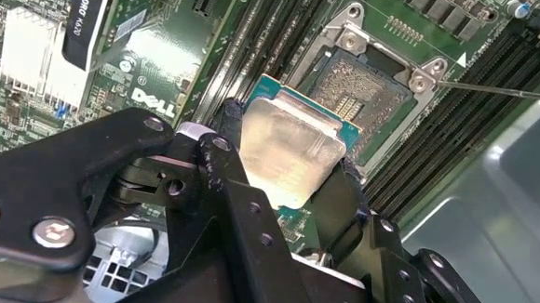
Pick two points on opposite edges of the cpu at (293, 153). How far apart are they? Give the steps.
Real span ≈ 4.1 cm
Endpoints: (242, 123), (328, 174)
Apparent span = √((328 - 242)² + (174 - 123)²) = 100 px
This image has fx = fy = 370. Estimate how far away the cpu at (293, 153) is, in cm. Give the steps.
Depth = focal length · real span / apparent span = 370 · 4.1 / 100 = 15.2 cm
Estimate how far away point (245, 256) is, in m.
0.071
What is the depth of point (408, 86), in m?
0.203
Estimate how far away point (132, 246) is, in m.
0.303
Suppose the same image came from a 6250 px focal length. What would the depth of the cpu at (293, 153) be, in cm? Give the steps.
Depth = focal length · real span / apparent span = 6250 · 4.1 / 100 = 256.2 cm
